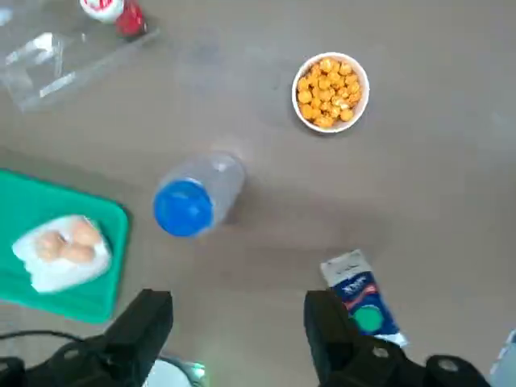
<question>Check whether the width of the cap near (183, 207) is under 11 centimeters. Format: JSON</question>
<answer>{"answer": true}</answer>
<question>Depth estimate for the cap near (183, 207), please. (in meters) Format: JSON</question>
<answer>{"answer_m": 0.336}</answer>
